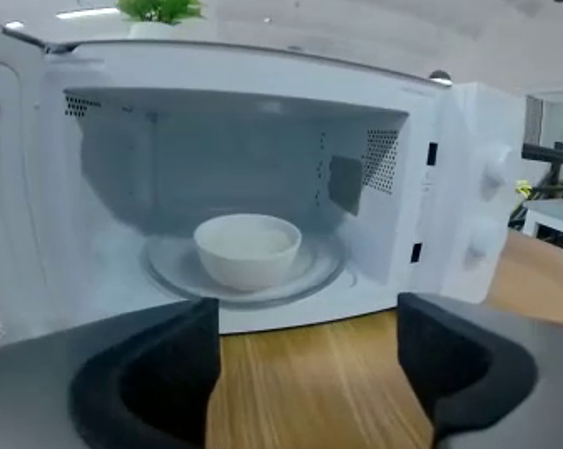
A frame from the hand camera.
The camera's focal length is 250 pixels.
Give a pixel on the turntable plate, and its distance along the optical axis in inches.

<169, 266>, 10.3in

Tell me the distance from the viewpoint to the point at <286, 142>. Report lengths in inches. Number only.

17.4

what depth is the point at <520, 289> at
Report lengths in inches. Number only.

11.7

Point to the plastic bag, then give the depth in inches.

No plastic bag in this image

